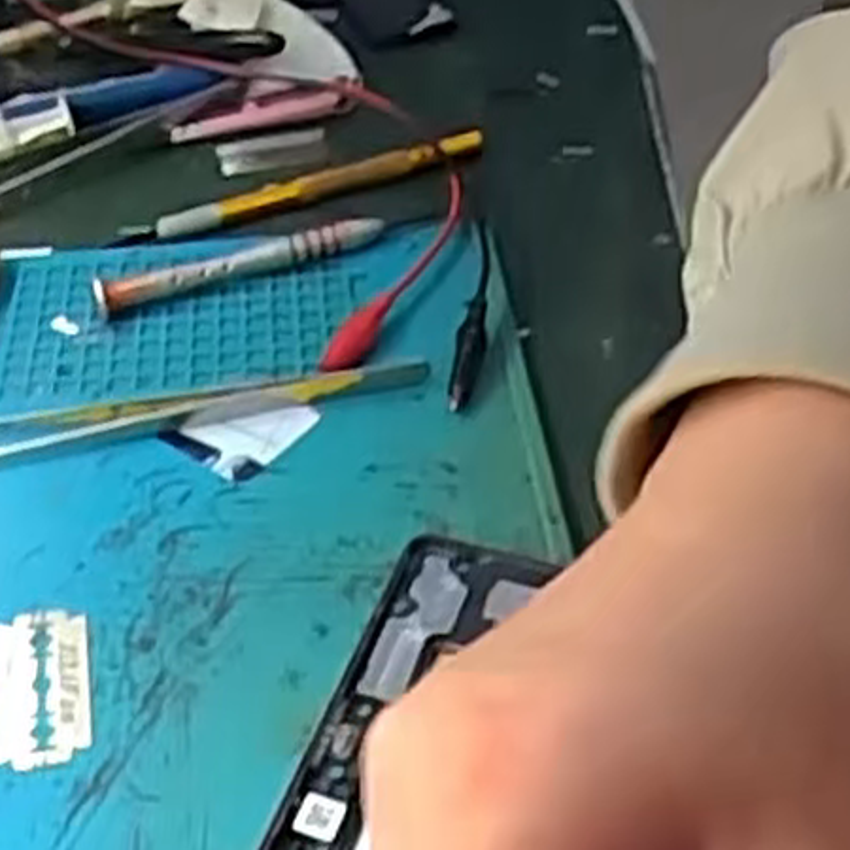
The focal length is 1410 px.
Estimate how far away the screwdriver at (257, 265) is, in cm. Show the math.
Edge pixels: (93, 299), (386, 228)
Actual size across the line of sight ≈ 9.4 cm
Apparent size = √((386 - 93)² + (299 - 228)²) = 301 px
Distance = focal length · actual size / apparent size = 1410 · 9.4 / 301 = 44.0 cm
